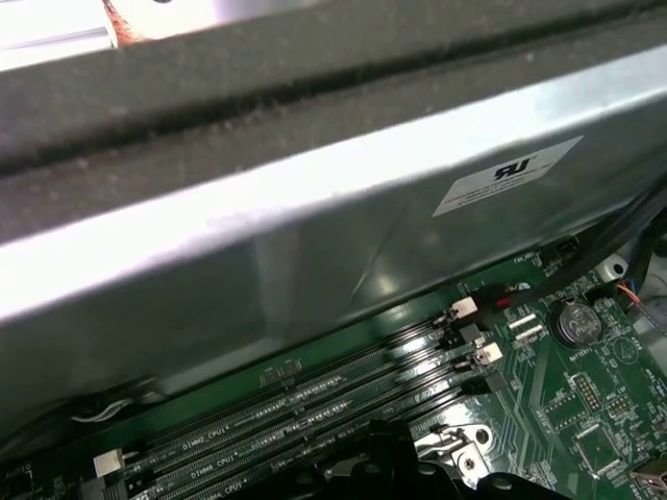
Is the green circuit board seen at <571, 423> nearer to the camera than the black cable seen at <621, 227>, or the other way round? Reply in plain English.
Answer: Comparing how far the black cable seen at <621, 227> and the green circuit board seen at <571, 423> are from the camera, the nearer is the black cable.
